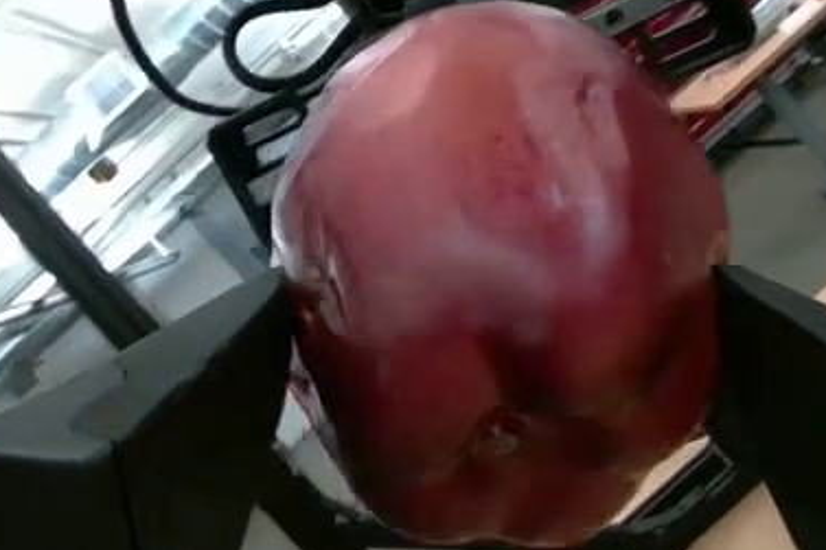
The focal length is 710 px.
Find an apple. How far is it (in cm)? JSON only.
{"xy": [491, 257], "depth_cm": 8.3}
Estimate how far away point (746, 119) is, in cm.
442.8
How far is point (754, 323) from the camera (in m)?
0.091
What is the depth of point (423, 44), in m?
0.095
